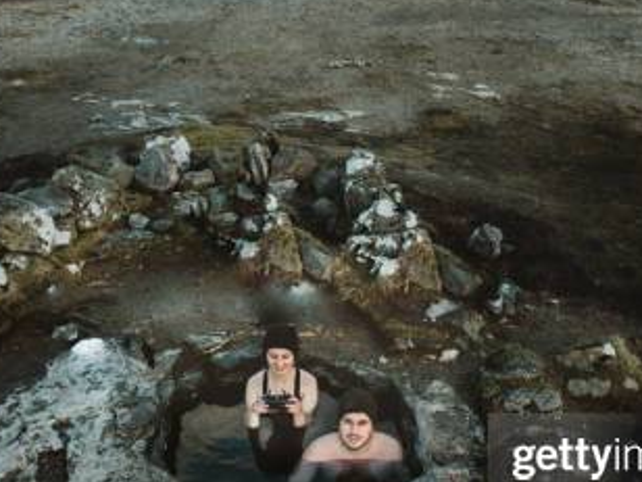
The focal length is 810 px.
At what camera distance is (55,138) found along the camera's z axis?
949 cm

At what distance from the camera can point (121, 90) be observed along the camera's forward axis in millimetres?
11073

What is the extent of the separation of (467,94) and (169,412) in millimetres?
7313

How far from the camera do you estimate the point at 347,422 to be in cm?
518

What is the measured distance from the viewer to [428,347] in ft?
20.0

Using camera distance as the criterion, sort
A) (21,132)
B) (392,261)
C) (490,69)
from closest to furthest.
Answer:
(392,261), (21,132), (490,69)

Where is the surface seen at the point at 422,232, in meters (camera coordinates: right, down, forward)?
(0.87, -0.07, 6.96)

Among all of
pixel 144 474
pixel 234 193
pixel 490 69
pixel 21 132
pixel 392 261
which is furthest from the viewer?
pixel 490 69

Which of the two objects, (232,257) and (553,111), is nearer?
(232,257)

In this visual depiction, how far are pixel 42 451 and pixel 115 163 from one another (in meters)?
3.86

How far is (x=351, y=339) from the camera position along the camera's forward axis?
626 centimetres

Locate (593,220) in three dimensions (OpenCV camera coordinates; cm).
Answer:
(274, -21, 810)

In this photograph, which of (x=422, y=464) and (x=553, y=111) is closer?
(x=422, y=464)

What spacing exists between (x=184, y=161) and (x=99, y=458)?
3.96 meters

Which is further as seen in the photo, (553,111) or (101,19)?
(101,19)

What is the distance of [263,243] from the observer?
6.97 m

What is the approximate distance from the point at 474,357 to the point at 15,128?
21.2ft

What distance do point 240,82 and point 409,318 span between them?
617 cm

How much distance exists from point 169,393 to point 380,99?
21.2 feet

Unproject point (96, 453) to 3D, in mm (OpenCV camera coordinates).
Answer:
(-1388, 1325, 5058)

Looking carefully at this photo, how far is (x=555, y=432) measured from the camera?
17.1 feet

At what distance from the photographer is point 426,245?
6.86 meters

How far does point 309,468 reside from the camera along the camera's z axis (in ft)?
18.0
